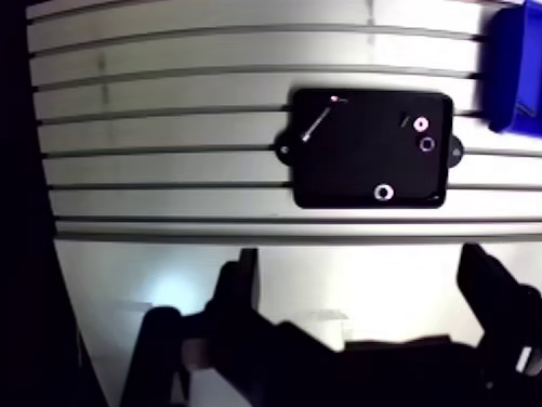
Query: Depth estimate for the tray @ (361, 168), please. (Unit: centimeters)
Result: 51.8
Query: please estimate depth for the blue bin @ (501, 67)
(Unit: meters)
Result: 0.434
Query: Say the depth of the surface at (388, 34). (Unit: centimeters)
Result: 46.0
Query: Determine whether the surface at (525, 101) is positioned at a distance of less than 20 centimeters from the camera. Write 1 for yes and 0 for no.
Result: 0
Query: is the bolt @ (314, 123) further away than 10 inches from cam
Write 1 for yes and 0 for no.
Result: 1
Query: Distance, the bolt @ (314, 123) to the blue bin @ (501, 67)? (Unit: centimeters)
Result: 24.8
